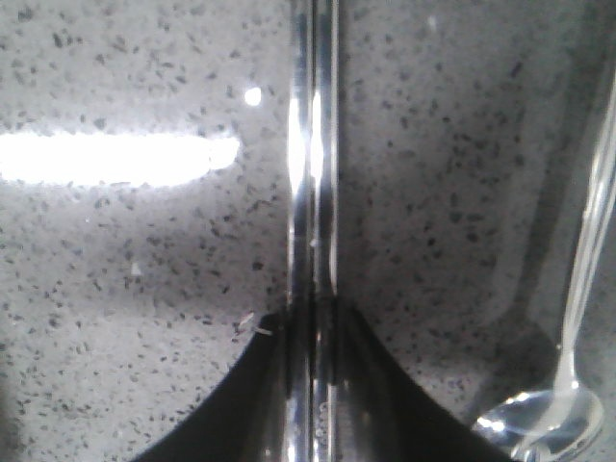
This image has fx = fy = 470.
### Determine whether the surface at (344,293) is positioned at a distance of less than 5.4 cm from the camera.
no

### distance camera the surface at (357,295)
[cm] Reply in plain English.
About 12.2 cm.

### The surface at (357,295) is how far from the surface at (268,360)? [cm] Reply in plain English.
My estimate is 3.8 cm.

